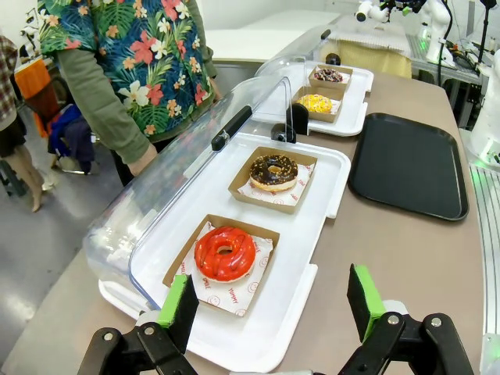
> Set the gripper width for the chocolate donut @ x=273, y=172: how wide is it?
Approx. 91 mm.
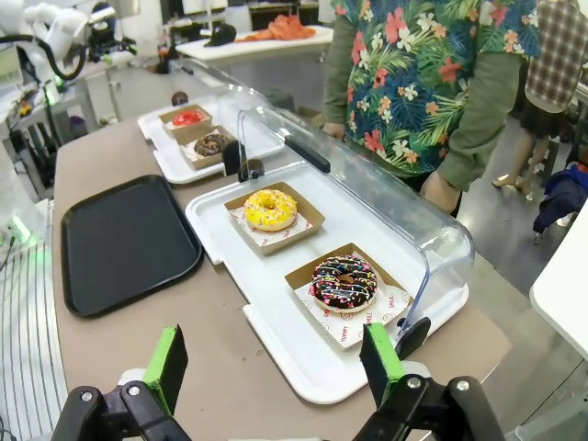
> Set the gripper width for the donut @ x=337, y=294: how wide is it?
Approx. 90 mm.
